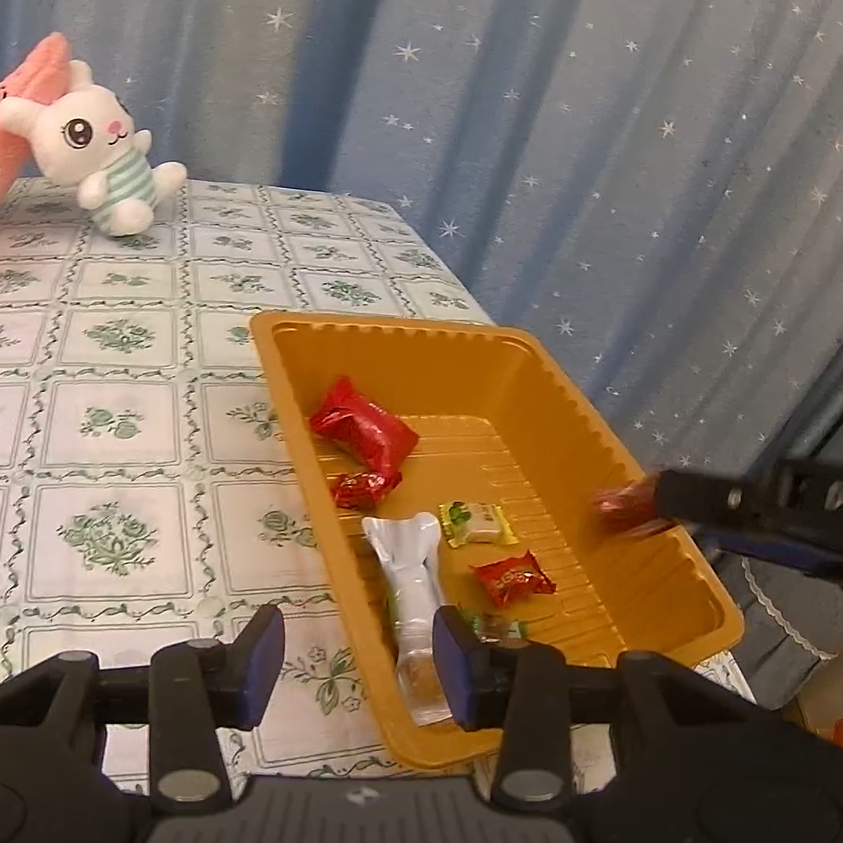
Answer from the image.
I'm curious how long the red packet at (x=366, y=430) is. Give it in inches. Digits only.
2.4
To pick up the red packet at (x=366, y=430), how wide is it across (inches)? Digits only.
1.3
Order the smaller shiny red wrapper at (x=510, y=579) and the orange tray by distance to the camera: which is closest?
smaller shiny red wrapper
